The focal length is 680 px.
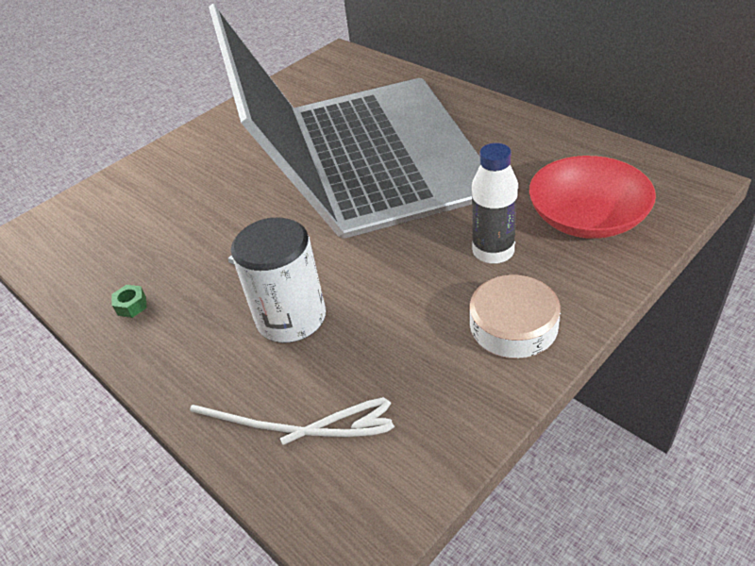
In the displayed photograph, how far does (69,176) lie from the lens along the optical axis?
2131mm

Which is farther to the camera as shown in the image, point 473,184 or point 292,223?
point 473,184

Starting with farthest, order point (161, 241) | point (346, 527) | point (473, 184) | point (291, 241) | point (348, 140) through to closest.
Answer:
point (348, 140) > point (161, 241) > point (473, 184) > point (291, 241) > point (346, 527)

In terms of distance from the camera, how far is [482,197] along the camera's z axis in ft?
2.25

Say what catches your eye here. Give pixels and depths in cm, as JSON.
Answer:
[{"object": "nut", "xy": [129, 301], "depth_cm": 73.4}]

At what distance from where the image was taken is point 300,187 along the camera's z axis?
0.73 m

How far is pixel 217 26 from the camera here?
82.0 cm

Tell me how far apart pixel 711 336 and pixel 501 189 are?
0.55m

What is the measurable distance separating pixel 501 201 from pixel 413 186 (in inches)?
6.87

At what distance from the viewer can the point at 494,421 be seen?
0.60m

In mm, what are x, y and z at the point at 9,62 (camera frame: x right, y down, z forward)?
(-1502, -900, 2780)

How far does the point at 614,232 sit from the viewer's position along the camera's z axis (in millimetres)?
714

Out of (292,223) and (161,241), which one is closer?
(292,223)

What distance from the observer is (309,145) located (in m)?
0.92

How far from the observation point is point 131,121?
2338mm

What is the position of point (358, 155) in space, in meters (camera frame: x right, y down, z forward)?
(-0.025, -0.168, 0.893)

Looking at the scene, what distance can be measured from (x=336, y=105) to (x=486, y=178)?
1.276ft

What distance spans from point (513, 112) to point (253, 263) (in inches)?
19.74
